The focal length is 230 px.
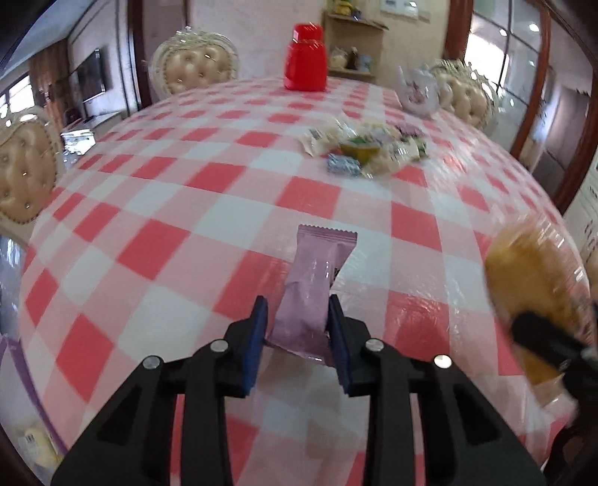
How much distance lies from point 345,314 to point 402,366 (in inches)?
3.22

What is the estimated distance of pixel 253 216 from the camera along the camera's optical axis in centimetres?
20.4

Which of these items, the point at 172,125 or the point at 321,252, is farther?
the point at 172,125

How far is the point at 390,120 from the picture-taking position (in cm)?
45.6

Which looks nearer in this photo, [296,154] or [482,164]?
[296,154]

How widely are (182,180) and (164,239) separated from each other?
0.09 meters

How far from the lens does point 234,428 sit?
0.308 feet

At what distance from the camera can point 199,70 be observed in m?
0.91

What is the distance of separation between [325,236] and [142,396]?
12.1 cm

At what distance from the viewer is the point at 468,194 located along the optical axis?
0.27m

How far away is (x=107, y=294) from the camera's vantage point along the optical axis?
0.450ft

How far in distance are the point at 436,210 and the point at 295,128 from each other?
263 millimetres

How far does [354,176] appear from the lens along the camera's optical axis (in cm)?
26.2

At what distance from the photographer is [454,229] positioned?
21.3 centimetres

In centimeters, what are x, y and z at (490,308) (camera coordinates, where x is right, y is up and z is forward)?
(17.3, -5.6, 14.8)

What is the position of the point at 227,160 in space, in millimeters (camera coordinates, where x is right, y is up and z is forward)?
(-91, 109, 271)

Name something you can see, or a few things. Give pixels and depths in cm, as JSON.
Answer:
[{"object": "pink sachet", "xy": [314, 295], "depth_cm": 11.2}, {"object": "worktop", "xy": [157, 209], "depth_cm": 20.5}]

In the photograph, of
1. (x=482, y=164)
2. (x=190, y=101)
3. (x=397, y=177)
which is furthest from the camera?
(x=190, y=101)
